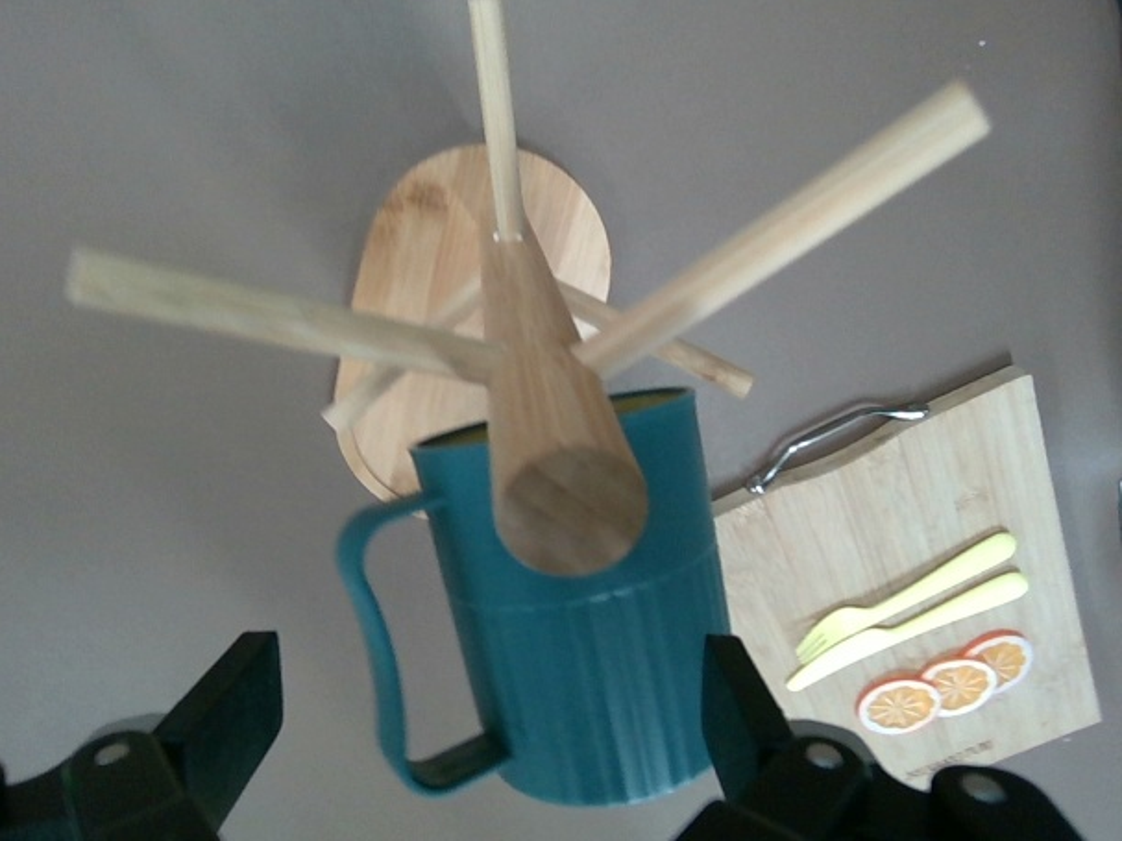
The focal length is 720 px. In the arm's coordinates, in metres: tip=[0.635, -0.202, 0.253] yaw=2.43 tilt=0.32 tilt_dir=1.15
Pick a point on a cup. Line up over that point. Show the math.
Cup: at (577, 655)
Spot straight below the gripper: (489, 637)
Error right in the picture ≈ 0.020 m
Error up in the picture ≈ 0.001 m
Picture right, in the arm's axes = (cos(yaw), sin(yaw)) = (cos(2.43), sin(2.43)) = (-0.757, 0.653)
Picture up, in the arm's axes = (-sin(yaw), cos(yaw)) = (-0.653, -0.757)
Move = error right · picture right + error up · picture up = 0.020 · (-0.757, 0.653) + 0.001 · (-0.653, -0.757) = (-0.016, 0.012) m
New position = tip + move = (0.635, -0.202) + (-0.016, 0.012) = (0.619, -0.190) m
Length of the move = √((-0.016)² + 0.012²) = 0.02000 m
Lined up already (within 0.02 m)? 0.02000 ≥ 0.02, so no
